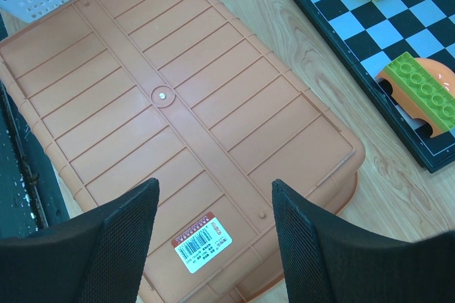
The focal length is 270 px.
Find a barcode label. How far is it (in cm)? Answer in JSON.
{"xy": [197, 249], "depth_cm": 20.7}
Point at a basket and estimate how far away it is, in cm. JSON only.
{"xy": [24, 12], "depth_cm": 35.0}
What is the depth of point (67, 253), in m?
0.07
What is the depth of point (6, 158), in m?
0.34
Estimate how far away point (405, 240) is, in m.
0.30
